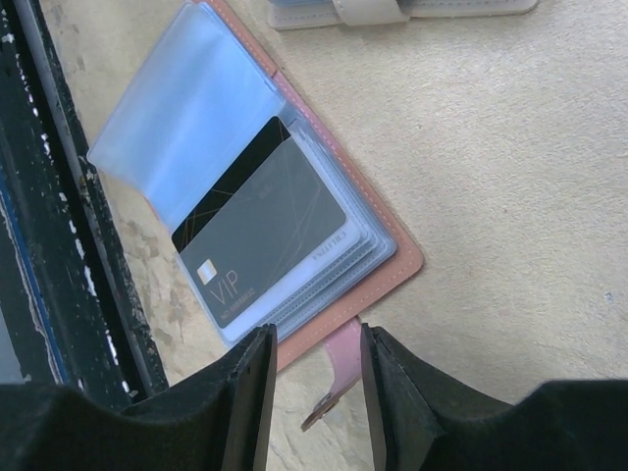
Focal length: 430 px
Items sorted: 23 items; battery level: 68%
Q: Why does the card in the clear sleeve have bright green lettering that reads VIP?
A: The lettering is not green; it is pale brown.
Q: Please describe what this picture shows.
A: Two black gripper fingers are positioned near the strap of an open pinkish-brown card holder, which lies on a beige surface with a dark card in its clear sleeves.
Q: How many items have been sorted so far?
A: 23 items
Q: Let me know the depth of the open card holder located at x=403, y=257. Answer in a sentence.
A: The distance from the camera to the open card holder located at x=403, y=257 is 0.165 meters.
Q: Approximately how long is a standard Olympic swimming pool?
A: A standard Olympic swimming pool is 50 metres long.
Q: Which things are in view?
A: An open card holder with clear sleeves, a dark card, part of another strapped item, a speckled beige surface and two black gripper fingers are in view.
